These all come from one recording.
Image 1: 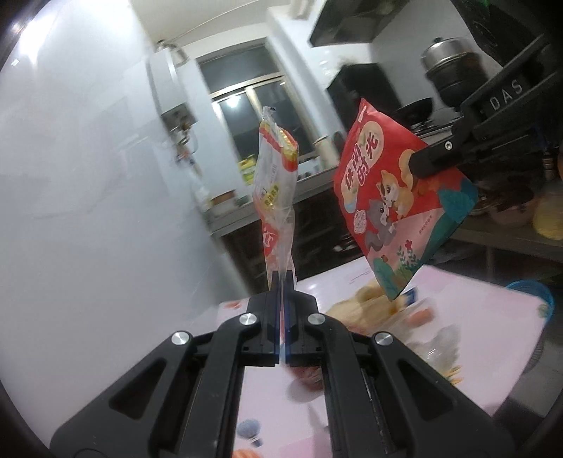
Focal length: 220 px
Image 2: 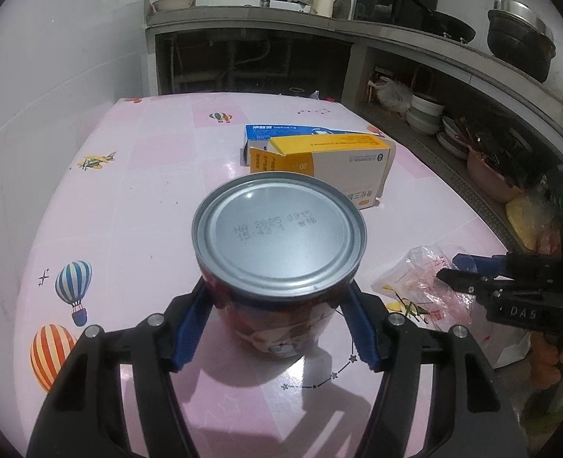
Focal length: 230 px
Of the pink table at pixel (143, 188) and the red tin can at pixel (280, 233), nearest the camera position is the red tin can.
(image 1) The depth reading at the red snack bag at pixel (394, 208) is 17 centimeters.
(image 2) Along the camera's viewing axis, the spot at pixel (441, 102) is 70 centimeters out.
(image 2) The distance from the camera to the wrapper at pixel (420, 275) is 18 centimeters.
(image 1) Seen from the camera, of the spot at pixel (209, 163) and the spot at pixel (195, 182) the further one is the spot at pixel (209, 163).
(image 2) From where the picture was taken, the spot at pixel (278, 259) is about 8 centimeters away.
